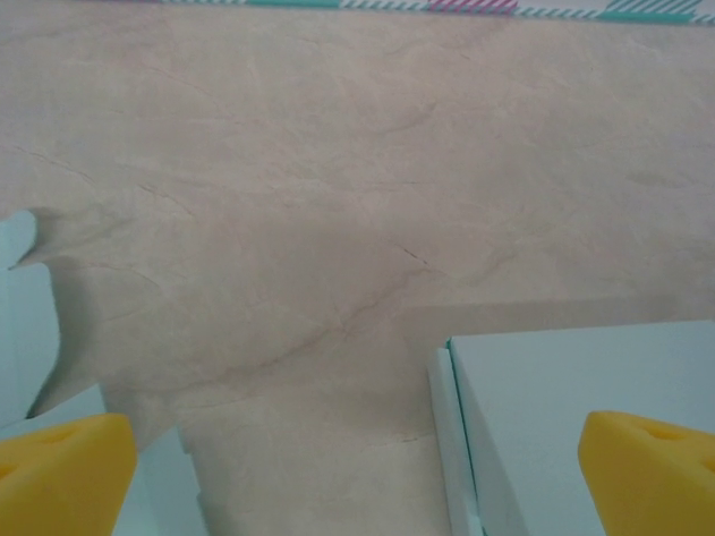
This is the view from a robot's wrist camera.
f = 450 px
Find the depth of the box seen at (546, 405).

Approx. 189 millimeters

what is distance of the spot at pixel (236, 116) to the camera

Approx. 345 millimeters

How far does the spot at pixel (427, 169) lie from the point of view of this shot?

Approx. 326 millimeters

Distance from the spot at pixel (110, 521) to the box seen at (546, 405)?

Approx. 165 millimeters

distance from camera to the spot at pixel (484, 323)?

Approx. 272 millimeters

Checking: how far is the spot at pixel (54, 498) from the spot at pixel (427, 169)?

Approx. 296 millimeters

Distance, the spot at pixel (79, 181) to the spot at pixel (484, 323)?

Approx. 293 millimeters

